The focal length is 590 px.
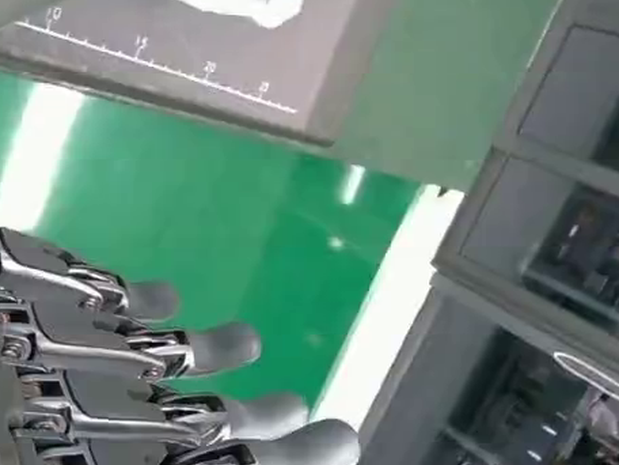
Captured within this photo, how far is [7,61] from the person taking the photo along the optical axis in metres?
0.240

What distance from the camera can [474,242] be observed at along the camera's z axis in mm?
2871

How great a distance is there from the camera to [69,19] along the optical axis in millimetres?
252

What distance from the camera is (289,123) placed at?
0.414 m

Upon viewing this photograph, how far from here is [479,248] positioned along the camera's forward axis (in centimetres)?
287.0

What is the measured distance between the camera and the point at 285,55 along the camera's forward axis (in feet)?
1.244

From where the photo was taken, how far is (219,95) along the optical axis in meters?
0.350

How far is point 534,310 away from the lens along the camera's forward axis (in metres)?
2.670

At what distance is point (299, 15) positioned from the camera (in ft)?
1.213
